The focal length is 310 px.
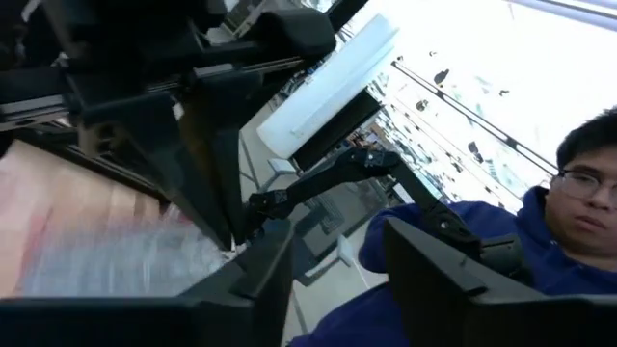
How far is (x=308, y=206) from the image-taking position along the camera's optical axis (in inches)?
82.13

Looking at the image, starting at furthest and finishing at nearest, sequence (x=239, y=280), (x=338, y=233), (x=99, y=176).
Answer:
(x=338, y=233) > (x=99, y=176) > (x=239, y=280)

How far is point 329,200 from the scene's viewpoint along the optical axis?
204.9 cm

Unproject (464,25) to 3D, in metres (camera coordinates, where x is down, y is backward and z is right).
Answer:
(-1.966, -4.031, 1.991)

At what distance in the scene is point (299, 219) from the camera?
2.071 meters

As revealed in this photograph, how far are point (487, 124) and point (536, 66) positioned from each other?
30.50 inches

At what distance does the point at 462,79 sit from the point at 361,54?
1400 millimetres

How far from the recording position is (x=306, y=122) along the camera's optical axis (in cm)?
436.9

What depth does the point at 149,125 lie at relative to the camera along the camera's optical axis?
0.394 feet

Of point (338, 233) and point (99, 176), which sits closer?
point (99, 176)

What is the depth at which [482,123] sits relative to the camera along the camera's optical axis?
12.561 feet

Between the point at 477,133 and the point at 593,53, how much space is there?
4.234 ft

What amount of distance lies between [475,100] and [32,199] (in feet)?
15.046

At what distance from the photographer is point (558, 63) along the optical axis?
3.165 m

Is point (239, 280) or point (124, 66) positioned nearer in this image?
point (239, 280)

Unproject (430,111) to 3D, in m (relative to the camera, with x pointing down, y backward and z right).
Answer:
(-0.894, -4.276, 1.636)

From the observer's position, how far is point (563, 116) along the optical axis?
3.263 m

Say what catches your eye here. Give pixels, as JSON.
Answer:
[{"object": "packet", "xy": [96, 260]}]
